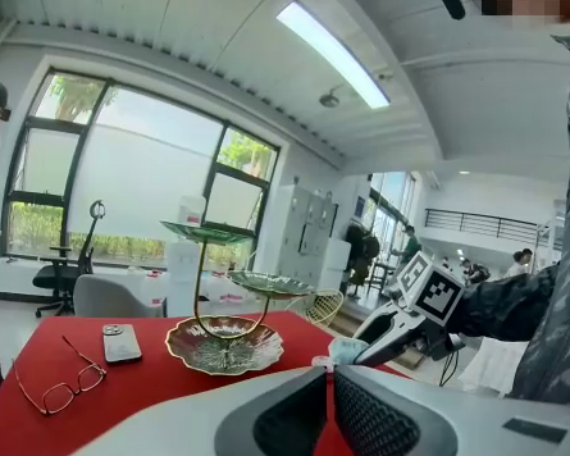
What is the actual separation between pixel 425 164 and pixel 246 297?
321.4 cm

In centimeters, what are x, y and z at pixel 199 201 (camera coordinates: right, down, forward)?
(-94.6, -30.5, 217.5)

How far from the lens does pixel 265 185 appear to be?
3.281 m

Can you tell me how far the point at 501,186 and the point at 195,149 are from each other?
341.43 inches

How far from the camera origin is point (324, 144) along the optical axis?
338.6 cm

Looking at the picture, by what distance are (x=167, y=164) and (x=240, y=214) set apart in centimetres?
124.9

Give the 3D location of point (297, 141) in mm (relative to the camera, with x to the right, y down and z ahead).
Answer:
(171, -1421, 3166)

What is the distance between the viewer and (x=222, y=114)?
2670 mm

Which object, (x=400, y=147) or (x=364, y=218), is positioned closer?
(x=400, y=147)

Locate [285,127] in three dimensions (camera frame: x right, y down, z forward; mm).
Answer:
(-41, -1530, 2923)

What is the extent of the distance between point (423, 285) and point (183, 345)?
45.5cm

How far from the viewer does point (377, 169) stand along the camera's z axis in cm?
307.2

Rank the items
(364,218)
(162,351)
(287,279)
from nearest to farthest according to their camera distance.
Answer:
1. (162,351)
2. (287,279)
3. (364,218)

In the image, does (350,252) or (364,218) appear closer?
(350,252)

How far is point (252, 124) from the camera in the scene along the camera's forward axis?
281.7cm

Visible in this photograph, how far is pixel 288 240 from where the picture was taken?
2737 millimetres

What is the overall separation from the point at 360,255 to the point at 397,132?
2208mm

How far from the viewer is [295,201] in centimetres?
275.9

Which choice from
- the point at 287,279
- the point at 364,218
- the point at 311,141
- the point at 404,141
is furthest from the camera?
the point at 364,218

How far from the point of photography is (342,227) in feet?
12.417

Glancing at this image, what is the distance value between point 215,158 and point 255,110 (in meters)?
0.843

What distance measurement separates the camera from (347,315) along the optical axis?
2558mm

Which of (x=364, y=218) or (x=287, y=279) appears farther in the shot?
(x=364, y=218)
